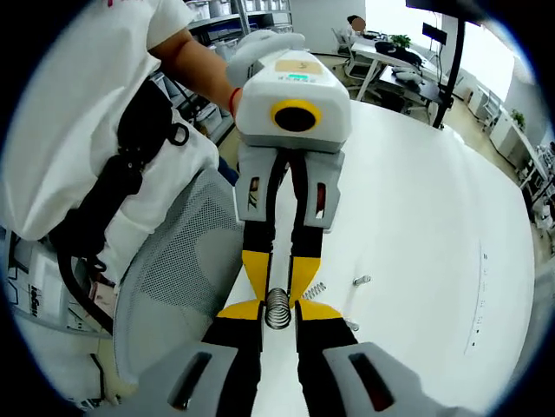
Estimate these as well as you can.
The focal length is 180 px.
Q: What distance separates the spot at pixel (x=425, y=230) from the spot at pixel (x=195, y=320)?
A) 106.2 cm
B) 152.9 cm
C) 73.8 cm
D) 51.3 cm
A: D) 51.3 cm
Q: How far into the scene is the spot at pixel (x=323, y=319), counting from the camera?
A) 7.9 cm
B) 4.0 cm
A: A) 7.9 cm
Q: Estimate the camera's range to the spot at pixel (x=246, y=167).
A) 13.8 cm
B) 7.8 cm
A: A) 13.8 cm
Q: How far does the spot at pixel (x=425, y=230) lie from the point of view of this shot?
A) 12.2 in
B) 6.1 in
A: A) 12.2 in
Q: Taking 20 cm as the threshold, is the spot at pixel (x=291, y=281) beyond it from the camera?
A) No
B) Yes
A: A) No
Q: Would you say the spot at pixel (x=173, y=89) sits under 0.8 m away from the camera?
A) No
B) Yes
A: A) No
